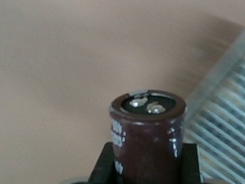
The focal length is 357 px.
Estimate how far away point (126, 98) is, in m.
0.140
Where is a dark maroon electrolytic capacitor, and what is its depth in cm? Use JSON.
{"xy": [147, 139], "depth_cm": 12.5}
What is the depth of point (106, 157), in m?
0.147
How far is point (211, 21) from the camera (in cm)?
22.3
